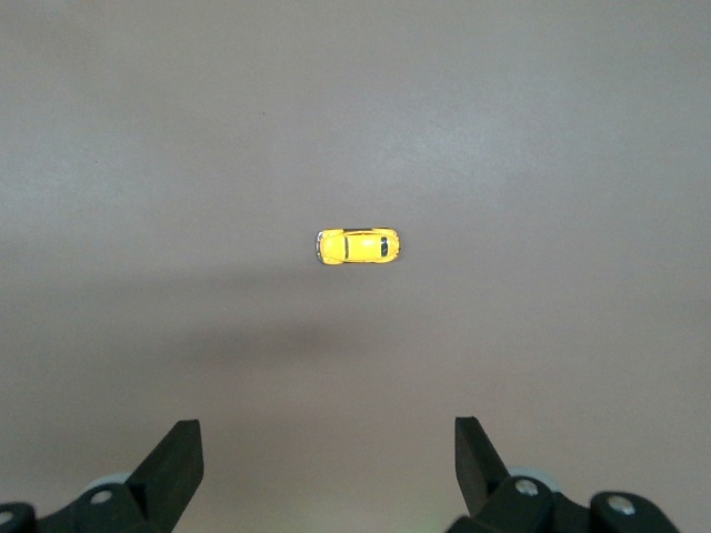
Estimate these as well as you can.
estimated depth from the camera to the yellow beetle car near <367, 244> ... 0.55 meters
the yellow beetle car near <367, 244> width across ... 0.04 meters
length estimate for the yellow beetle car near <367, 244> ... 0.11 meters
